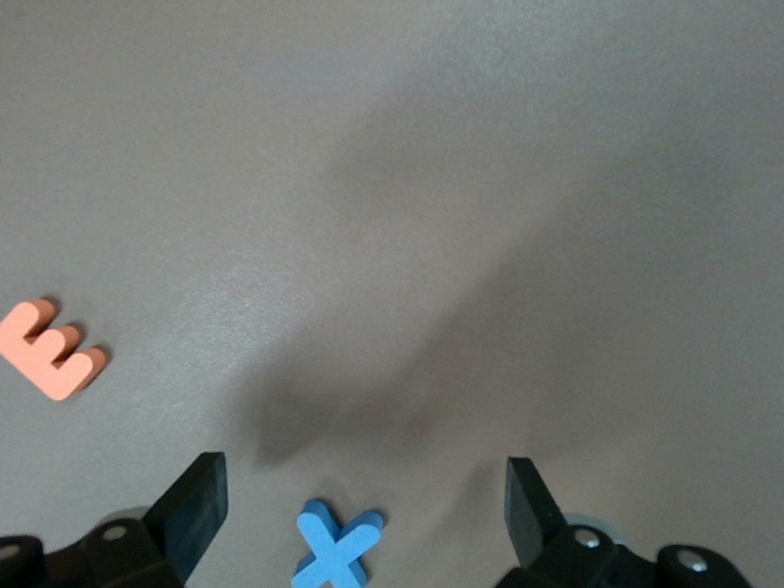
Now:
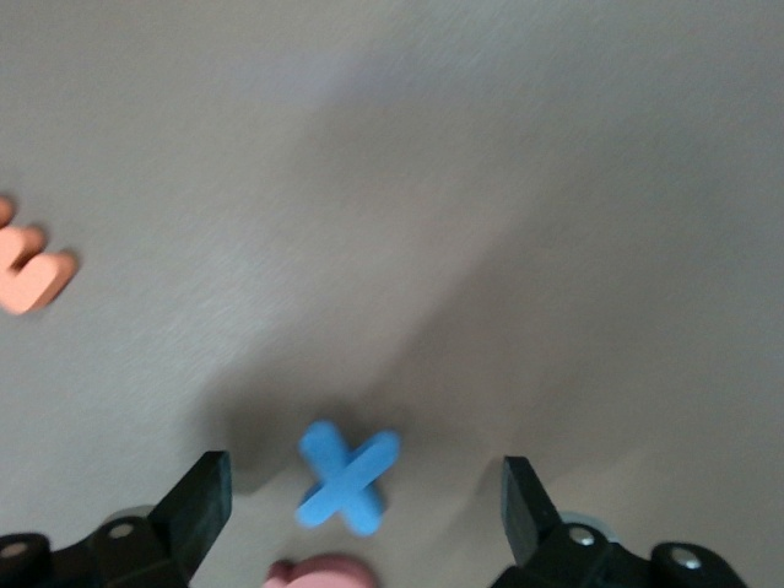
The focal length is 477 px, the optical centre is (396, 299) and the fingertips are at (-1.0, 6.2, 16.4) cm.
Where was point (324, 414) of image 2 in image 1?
[318, 494]
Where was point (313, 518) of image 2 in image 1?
[305, 586]
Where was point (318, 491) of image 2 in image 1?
[311, 564]
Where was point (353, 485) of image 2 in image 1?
[342, 559]
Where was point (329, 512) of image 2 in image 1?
[320, 582]
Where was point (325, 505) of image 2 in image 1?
[316, 576]
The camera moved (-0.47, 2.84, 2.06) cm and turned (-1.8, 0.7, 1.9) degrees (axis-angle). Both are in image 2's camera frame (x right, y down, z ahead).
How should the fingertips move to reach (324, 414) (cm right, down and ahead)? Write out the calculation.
Same point in image 1: (318, 494)
Lens distortion: small
Without the rotation = (318, 494) rotated by (1.8, -0.7, -1.9) degrees = (319, 480)
Parallax in y = 480 - 414 = 66 px
Pixels from centre = 480 - 299 = 181 px
Depth = (focal length · move down - pixels from centre · move ahead) / parallax = (477 · 2.84 - 181 · 2.06) / 66 = (1354.68 - 372.86) / 66 = 981.82 / 66 = 14.9 cm
Right of the camera = (x - centre x) · depth / focal length = (324 - 396) · 14.9 / 477 = -2.2 cm
Down from the camera = (y - centre y) · depth / focal length = (414 - 299) · 14.9 / 477 = 3.6 cm
From the fingertips = (right, down, depth) - fingertips = (-2.2, 3.6, 14.9) - (-1.0, 6.2, 16.4) = (-1.2, -2.6, -1.5) cm
Between the fingers? no
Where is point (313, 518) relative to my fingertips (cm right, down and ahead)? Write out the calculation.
Same point in image 1: (305, 586)
Lens distortion: small
Without the rotation = (305, 586) rotated by (1.8, -0.7, -1.9) degrees = (310, 569)
Parallax in y = 569 - 518 = 51 px
Pixels from centre = 569 - 299 = 270 px
Depth = (focal length · move down - pixels from centre · move ahead) / parallax = (477 · 2.84 - 270 · 2.06) / 51 = (1354.68 - 556.2) / 51 = 798.48 / 51 = 15.7 cm
Right of the camera = (x - centre x) · depth / focal length = (313 - 396) · 15.7 / 477 = -2.7 cm
Down from the camera = (y - centre y) · depth / focal length = (518 - 299) · 15.7 / 477 = 7.2 cm
From the fingertips = (right, down, depth) - fingertips = (-2.7, 7.2, 15.7) - (-1.0, 6.2, 16.4) = (-1.7, 1.0, -0.7) cm
Between the fingers? yes
